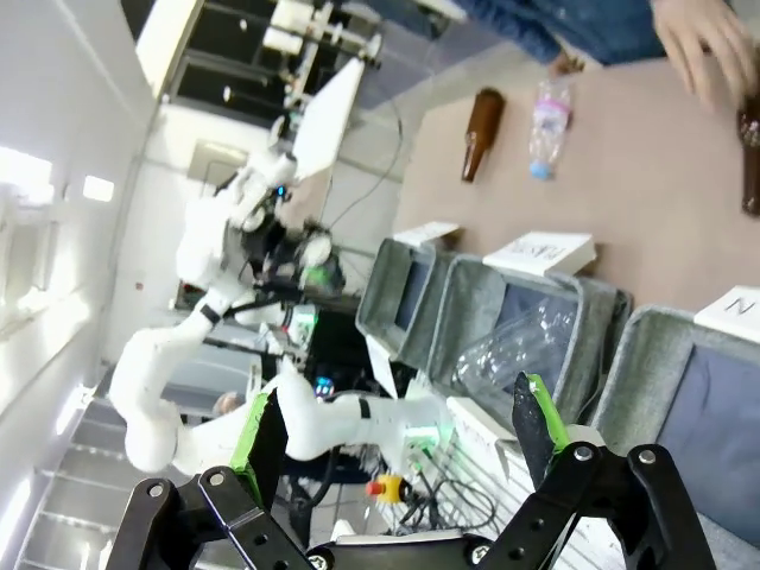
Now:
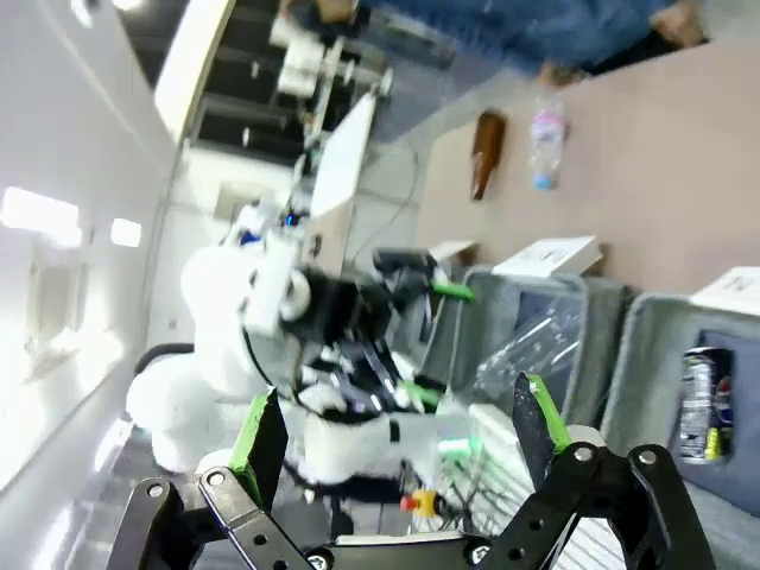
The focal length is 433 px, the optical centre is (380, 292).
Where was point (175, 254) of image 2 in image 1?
[146, 212]
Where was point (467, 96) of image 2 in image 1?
[457, 68]
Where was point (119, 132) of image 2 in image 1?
[97, 86]
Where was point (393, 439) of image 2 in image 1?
[363, 424]
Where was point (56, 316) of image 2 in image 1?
[23, 275]
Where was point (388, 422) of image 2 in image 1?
[359, 406]
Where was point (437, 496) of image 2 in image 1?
[403, 483]
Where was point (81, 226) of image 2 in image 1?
[53, 182]
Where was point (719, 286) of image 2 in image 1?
[720, 307]
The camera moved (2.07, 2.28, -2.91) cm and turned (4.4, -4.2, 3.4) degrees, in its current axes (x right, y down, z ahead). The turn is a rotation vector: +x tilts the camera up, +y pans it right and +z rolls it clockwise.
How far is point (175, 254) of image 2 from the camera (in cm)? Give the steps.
Same point in image 1: (146, 212)
Lens distortion: too large to triangulate
Depth by eye ≈ 500.3 cm
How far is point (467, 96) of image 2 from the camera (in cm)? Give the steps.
Same point in image 1: (457, 68)
Lens distortion: too large to triangulate
Depth by eye ≈ 294.5 cm
